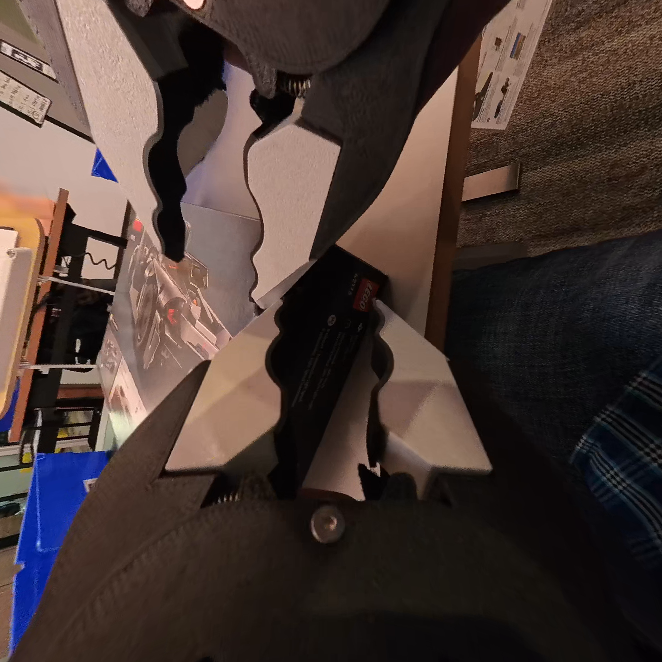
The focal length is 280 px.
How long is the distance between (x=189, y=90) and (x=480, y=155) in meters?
1.017

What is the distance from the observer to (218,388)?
0.082m

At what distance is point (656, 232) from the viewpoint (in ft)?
0.498

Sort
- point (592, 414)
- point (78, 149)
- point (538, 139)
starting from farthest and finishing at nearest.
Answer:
point (78, 149), point (538, 139), point (592, 414)

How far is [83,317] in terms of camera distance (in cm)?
193.6

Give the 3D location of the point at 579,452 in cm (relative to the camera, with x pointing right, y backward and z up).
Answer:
(11.7, -13.1, -5.7)

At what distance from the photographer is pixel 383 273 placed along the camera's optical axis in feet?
0.575

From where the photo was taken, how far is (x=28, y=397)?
132.0 centimetres

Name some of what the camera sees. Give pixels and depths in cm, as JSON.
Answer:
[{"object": "lego box", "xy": [322, 365], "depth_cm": 16.3}, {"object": "white table", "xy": [412, 186], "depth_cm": 18.0}, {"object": "printed sheet", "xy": [508, 64], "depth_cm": 61.5}]

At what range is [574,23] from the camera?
2.367 feet

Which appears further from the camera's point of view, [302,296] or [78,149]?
[78,149]

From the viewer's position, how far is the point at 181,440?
0.068 m

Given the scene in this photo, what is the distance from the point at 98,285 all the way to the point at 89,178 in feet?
8.806

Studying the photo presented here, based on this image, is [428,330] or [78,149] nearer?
[428,330]

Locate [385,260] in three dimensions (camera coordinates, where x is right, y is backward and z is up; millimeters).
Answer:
(37, -187, 48)

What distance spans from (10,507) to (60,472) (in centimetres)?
476.6

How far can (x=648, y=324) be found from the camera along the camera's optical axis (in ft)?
0.376

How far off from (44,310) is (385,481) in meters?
1.840
